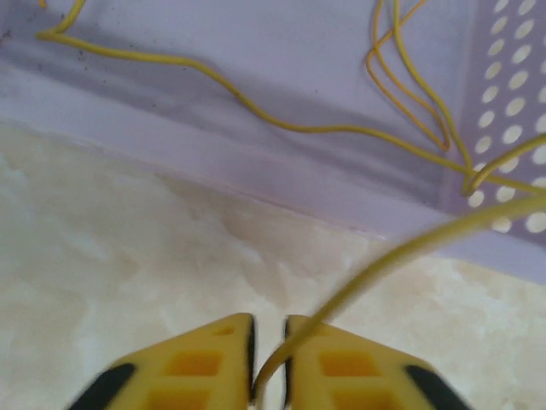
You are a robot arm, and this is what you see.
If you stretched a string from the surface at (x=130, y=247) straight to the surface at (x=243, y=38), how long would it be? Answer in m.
0.116 m.
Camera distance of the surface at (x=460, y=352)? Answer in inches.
6.9 in.
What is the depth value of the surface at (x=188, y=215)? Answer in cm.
15.4 cm.
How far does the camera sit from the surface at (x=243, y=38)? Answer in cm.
17.0 cm.
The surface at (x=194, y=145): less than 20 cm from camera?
Yes.
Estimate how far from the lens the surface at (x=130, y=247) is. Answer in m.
0.146 m.
